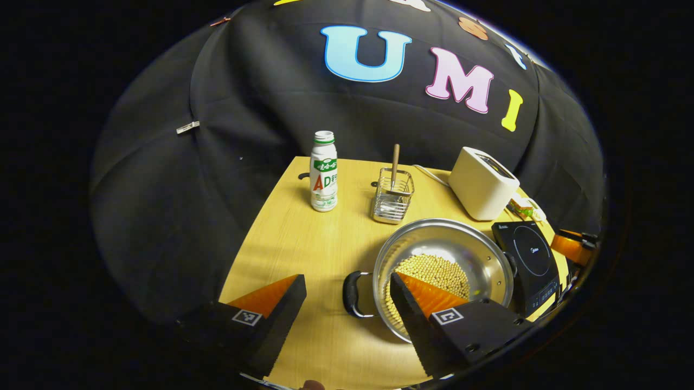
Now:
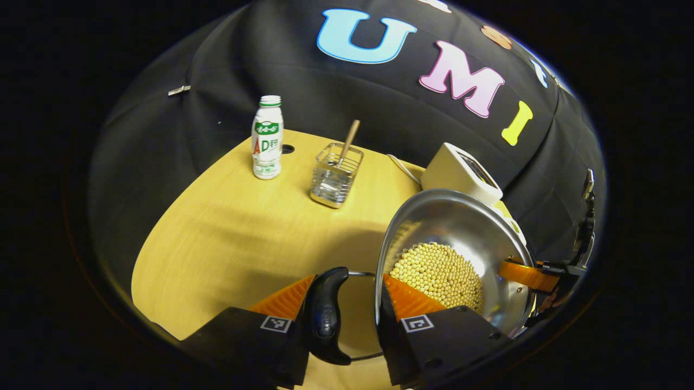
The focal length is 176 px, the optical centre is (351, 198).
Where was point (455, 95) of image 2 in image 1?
[458, 98]
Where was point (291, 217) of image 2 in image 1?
[367, 240]
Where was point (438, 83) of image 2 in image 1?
[442, 90]
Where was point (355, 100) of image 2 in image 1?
[374, 119]
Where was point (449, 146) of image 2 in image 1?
[467, 149]
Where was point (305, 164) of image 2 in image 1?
[353, 189]
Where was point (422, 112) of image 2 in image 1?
[434, 120]
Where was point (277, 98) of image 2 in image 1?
[331, 135]
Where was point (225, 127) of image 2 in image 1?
[248, 162]
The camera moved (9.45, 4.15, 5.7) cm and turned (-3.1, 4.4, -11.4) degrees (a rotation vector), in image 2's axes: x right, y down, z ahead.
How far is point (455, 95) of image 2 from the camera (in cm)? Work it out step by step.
Match in image 1: (458, 98)
Lens distortion: too large to triangulate
Depth ≈ 46.3 cm
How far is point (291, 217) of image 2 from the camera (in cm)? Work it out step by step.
Match in image 1: (367, 240)
Lens distortion: small
With the camera's turn undone = (367, 240) rotated by (3.1, -4.4, 11.4) degrees = (346, 231)
Parallax in x = 346 - 291 = 55 px
Pixels from centre = 346 - 351 = -5 px
Depth = (focal length * move right - pixels from centre * move ahead) / parallax = (176 * 9.45 - (-5) * 5.7) / 55 = (1663.2 - (-28.5)) / 55 = 1691.7 / 55 = 30.8 cm
